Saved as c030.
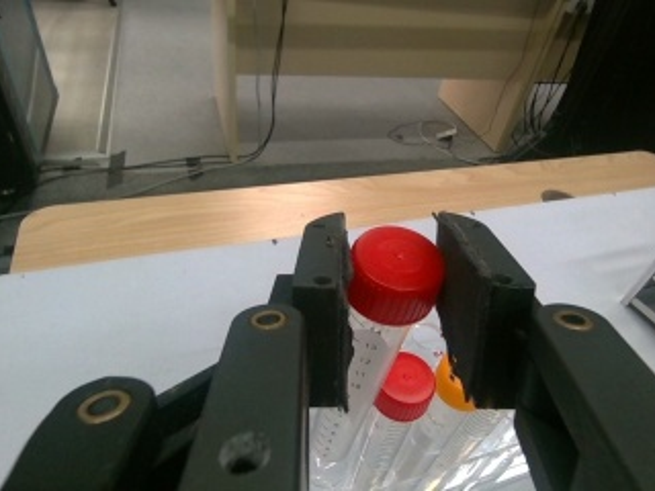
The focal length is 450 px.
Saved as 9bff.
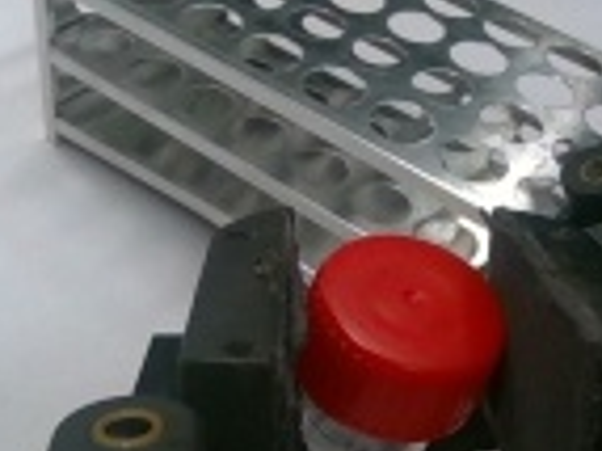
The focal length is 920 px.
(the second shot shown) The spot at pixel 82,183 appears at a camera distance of 33cm.
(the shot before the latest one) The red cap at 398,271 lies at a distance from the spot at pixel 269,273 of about 25cm.
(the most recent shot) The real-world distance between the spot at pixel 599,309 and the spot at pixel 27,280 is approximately 24cm.
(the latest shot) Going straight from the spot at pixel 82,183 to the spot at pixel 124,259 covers 4cm.
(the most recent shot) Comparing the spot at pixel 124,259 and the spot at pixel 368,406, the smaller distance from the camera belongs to the spot at pixel 368,406.
